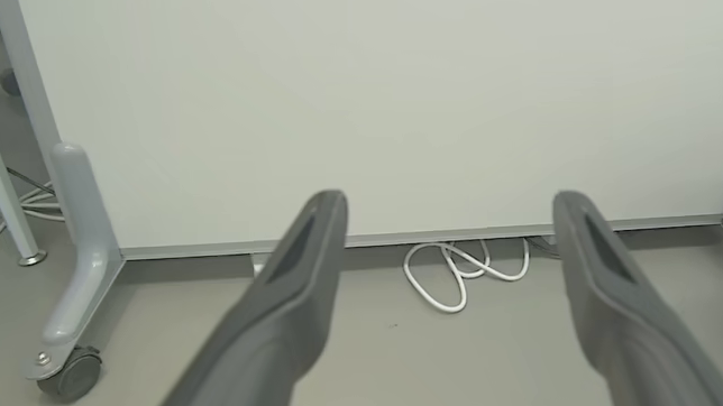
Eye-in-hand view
(1) how far away is the spot at pixel column 660, row 11 from the camera in this shot
I need it in millimeters. Use a full sentence.
Solution: The spot at pixel column 660, row 11 lies at roughly 610 millimetres from the camera.
(2) Which has the lower depth value, the spot at pixel column 541, row 36 or the spot at pixel column 615, row 200? Use a full sentence.
Solution: Looking at the spot at pixel column 541, row 36 and the spot at pixel column 615, row 200, the camera sits closer to the spot at pixel column 541, row 36.
(3) How far into the scene is the spot at pixel column 657, row 243, counting from the camera? I need it in millimeters. Use a full sentence.
Solution: The spot at pixel column 657, row 243 is at a depth of 852 millimetres.
(4) depth from camera for the spot at pixel column 477, row 385
I need it in millimeters. Use a full sentence.
Solution: The spot at pixel column 477, row 385 has a depth from the camera of 667 millimetres.
(5) Work out how far the spot at pixel column 615, row 200 is from the spot at pixel column 44, row 311. I need it in millimeters. Use a full sentence.
Solution: The distance from the spot at pixel column 615, row 200 to the spot at pixel column 44, row 311 is 826 millimetres.
(6) Let me know the depth of the spot at pixel column 44, row 311. I need it in millimeters. Use a full sentence.
Solution: The z-distance from the camera to the spot at pixel column 44, row 311 is 850 millimetres.
